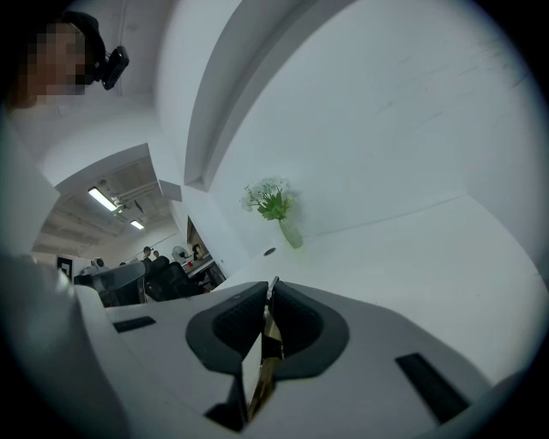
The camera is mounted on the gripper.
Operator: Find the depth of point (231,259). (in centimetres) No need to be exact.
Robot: 109 centimetres
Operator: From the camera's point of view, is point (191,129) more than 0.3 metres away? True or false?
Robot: True
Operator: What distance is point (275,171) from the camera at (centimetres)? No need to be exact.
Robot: 50 centimetres
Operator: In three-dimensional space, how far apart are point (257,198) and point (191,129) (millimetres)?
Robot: 560 millimetres
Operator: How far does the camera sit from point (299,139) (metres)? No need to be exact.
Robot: 0.37 metres
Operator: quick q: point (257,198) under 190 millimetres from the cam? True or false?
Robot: False
